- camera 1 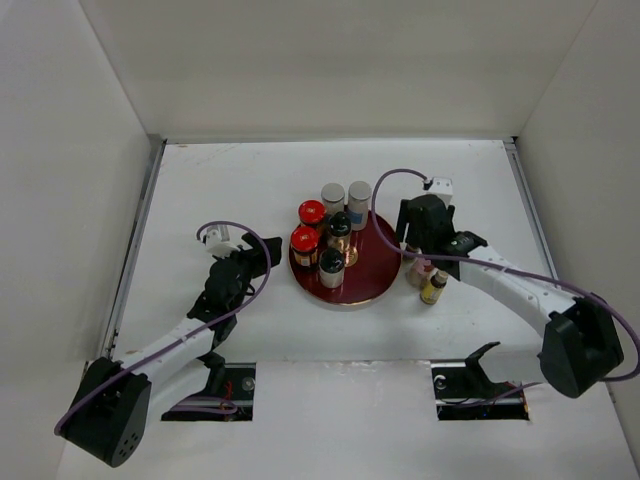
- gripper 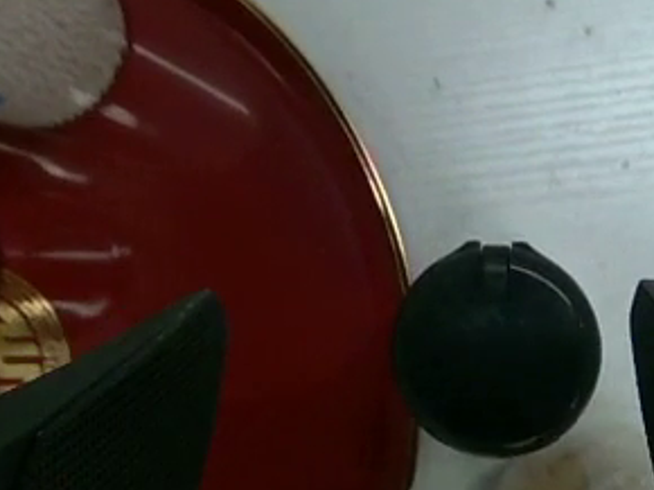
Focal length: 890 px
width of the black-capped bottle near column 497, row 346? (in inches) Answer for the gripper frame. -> From the image, the width of the black-capped bottle near column 497, row 346 is estimated at 1.6 inches.
